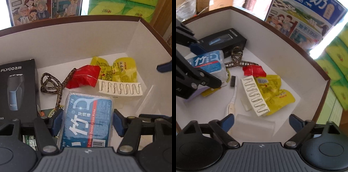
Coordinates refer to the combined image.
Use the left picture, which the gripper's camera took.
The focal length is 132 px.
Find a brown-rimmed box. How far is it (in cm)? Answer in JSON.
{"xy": [56, 20], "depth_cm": 19.5}
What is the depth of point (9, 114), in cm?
16.8
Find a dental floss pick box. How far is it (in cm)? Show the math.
Pixel: (86, 116)
Endpoints: (62, 120), (111, 127)
Size in pixels = √((111 − 62)² + (127 − 120)²) = 49 px
Physical size ≈ 4.7 cm
Depth = focal length × physical size ÷ size in pixels = 132 × 4.7 ÷ 49 = 12.7 cm
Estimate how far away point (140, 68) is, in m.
0.293
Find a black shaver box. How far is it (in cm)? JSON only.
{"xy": [15, 90], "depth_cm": 19.0}
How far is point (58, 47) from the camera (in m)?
0.241
